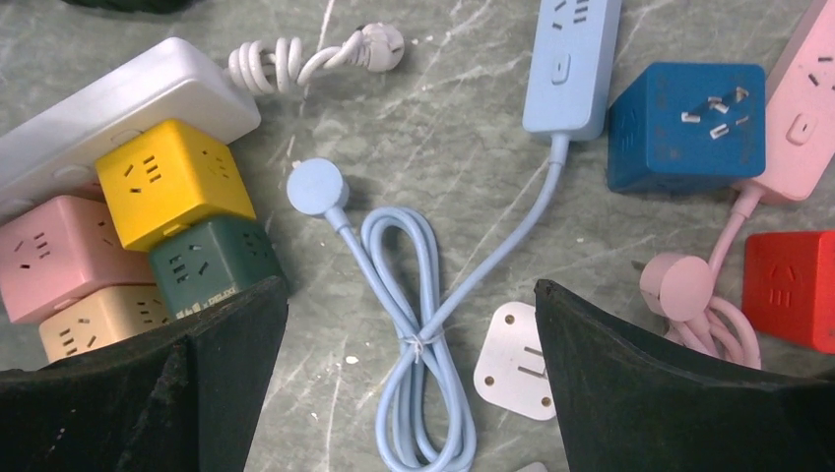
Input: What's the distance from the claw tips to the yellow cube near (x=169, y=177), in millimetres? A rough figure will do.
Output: Roughly 177 millimeters.
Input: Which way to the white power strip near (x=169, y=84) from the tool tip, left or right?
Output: Left.
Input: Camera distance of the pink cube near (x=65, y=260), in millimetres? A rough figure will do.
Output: Roughly 251 millimeters.
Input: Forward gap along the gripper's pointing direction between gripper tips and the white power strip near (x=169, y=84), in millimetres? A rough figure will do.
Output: Roughly 127 millimeters.
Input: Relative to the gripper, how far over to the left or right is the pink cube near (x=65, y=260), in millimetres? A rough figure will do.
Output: Left: 209 millimeters.
